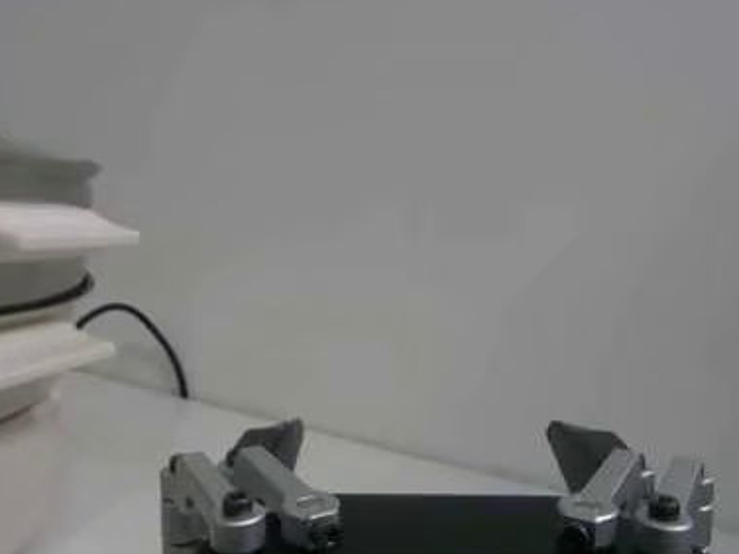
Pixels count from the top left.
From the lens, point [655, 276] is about 0.517 meters away.
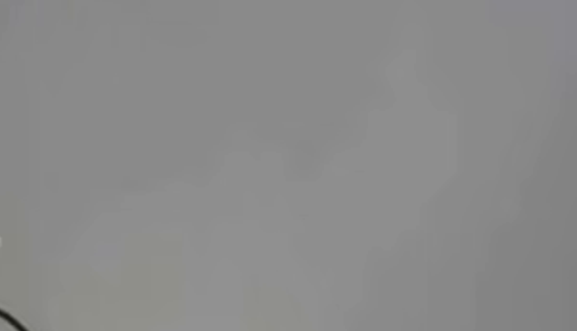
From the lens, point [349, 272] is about 0.558 meters away.
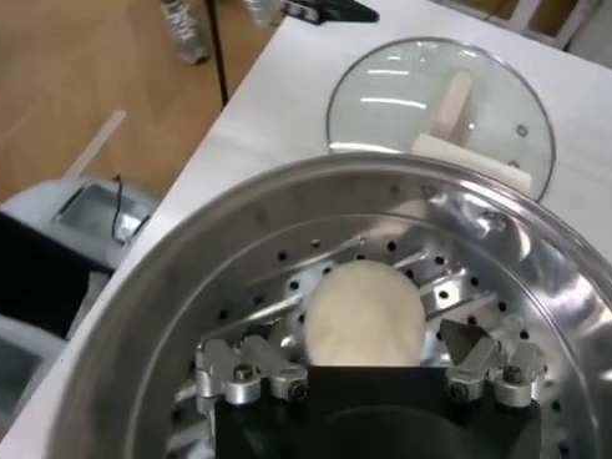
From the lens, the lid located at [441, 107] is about 0.413 meters away.
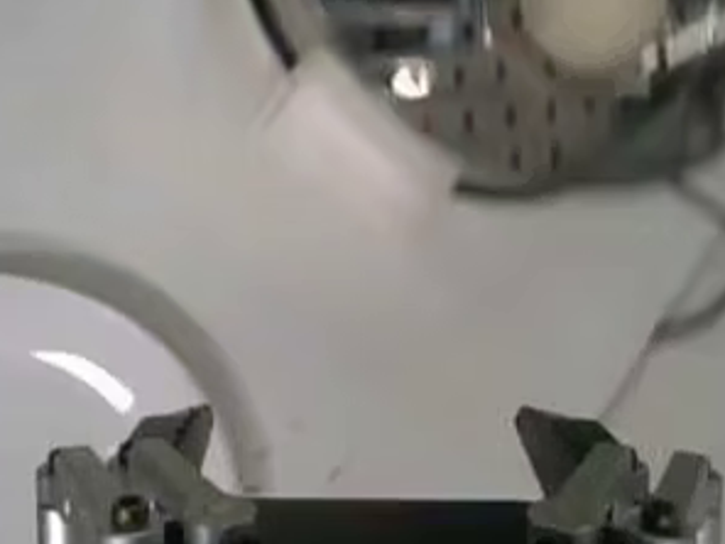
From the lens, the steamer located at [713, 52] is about 0.411 meters away.
